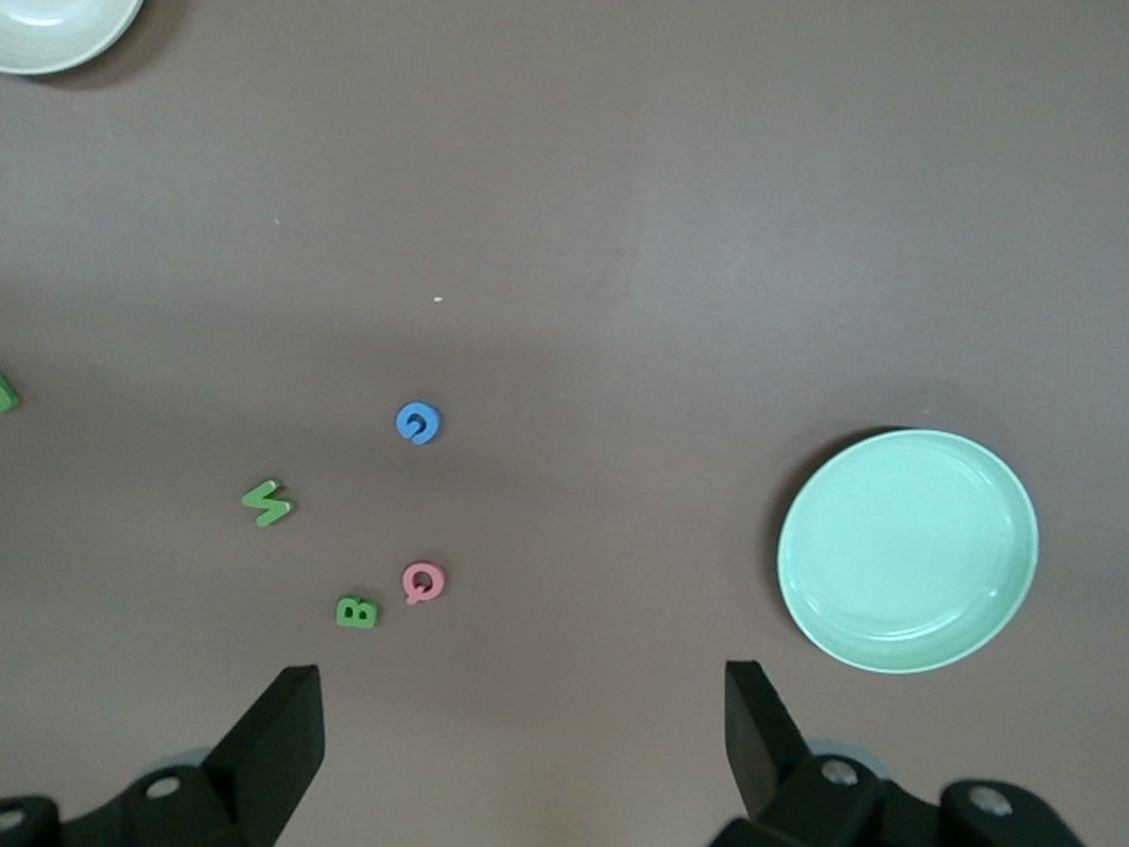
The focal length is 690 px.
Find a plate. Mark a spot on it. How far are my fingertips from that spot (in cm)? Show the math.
Where the fingertips would meet: pixel (523, 675), depth ≈ 16.4 cm
Plate: pixel (911, 537), depth ≈ 53.8 cm
Ahead = object depth - fingertip depth = 53.8 - 16.4 = 37.4 cm
Right of the fingertips ≈ 28.2 cm
Down from the fingertips ≈ 2.8 cm
Distance = √(ahead² + right² + down²) = √(37.4² + 28.2² + 2.8²) = 46.9 cm
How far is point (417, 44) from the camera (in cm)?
49.2
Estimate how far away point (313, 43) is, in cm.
49.4
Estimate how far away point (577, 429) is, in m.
0.537
